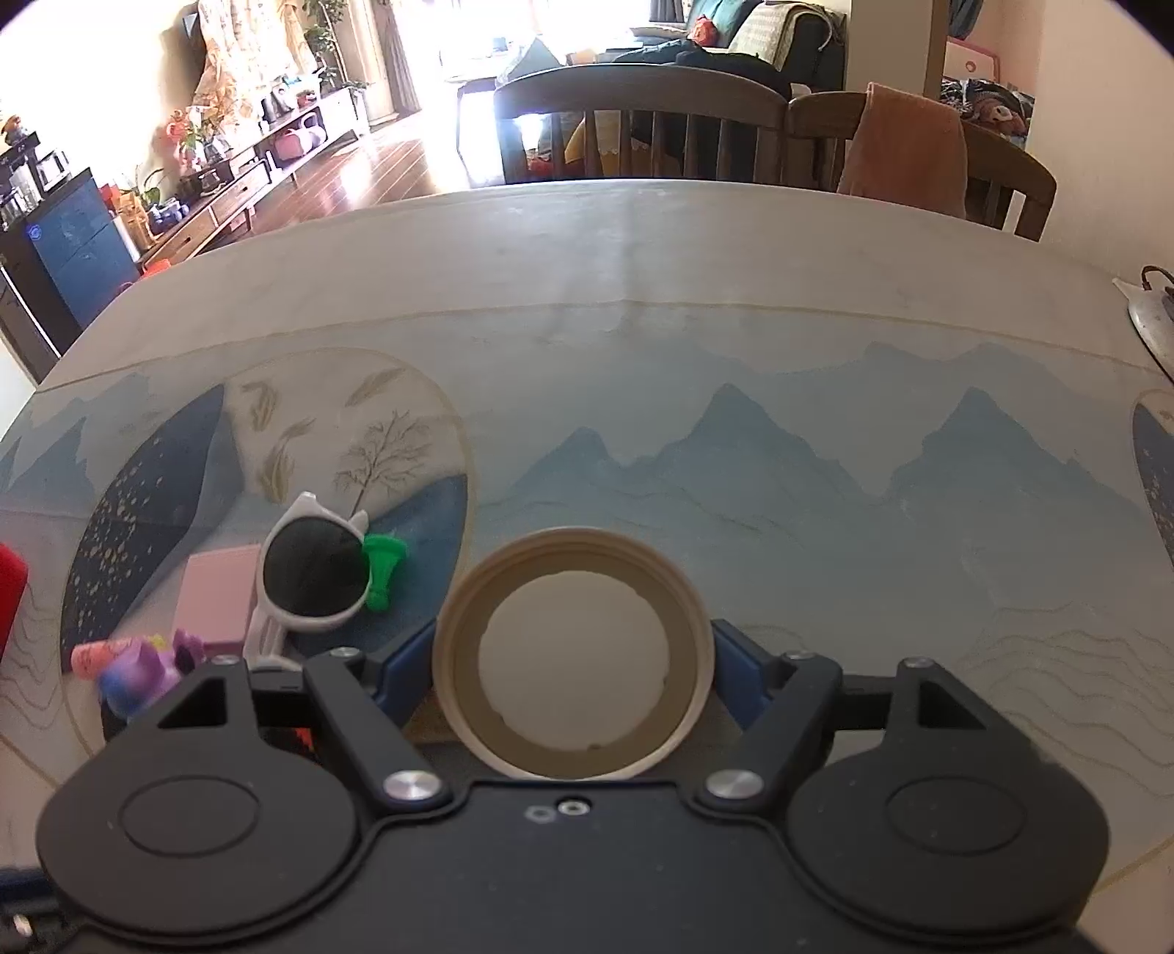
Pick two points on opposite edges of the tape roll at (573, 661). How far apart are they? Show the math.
True size ≈ 6.4 cm
Edges: (434, 653), (713, 653)
Size in the image = 713 − 434 = 279 px
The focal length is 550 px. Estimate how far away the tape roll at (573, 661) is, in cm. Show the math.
Depth = focal length × true size ÷ size in the image = 550 × 6.4 ÷ 279 = 12.6 cm
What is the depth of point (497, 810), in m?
0.053
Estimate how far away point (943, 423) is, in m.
0.208
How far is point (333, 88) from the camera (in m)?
2.919
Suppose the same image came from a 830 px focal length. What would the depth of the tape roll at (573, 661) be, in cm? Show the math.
Depth = focal length × true size ÷ size in the image = 830 × 6.4 ÷ 279 = 19.0 cm
